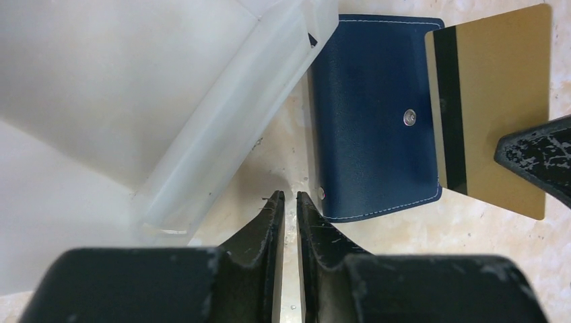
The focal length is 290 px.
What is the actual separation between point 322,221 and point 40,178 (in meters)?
0.12

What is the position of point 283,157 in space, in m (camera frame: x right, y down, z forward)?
(-0.003, -0.002, 0.154)

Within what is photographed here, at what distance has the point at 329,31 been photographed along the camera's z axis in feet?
0.39

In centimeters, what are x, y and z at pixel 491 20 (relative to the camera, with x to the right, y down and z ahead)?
(8.0, -5.6, 11.4)

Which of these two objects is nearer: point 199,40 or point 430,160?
point 199,40

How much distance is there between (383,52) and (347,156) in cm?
5.6

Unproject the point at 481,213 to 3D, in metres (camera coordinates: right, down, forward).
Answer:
(0.143, 0.039, 0.215)

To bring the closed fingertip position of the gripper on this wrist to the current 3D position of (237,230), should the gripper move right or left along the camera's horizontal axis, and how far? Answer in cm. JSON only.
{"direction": "left", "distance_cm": 1.7}

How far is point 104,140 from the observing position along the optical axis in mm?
124

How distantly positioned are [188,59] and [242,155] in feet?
0.18

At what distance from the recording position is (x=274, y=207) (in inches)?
4.65

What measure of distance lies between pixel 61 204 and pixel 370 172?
0.14m

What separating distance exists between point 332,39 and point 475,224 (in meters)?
0.17

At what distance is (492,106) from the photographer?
0.407ft

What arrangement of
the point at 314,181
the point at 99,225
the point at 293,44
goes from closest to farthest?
the point at 293,44 → the point at 99,225 → the point at 314,181

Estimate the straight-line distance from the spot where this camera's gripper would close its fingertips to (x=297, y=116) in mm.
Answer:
44

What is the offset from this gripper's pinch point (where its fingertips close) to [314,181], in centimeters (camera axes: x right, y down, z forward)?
(1.4, -0.8, 1.3)

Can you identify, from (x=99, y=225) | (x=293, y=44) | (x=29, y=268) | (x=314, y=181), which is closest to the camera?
(x=29, y=268)

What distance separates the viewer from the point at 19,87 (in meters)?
0.11

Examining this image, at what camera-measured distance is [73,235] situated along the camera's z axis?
12.5cm

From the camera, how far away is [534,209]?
0.400 feet

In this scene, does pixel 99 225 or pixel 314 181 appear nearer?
pixel 99 225

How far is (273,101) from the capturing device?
0.11 metres

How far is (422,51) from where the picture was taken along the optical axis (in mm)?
157

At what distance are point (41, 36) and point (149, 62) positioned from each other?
38 millimetres

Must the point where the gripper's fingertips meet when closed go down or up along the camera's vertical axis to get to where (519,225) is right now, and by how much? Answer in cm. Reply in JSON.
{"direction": "down", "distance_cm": 3.2}

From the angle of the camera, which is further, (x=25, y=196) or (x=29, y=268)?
(x=25, y=196)
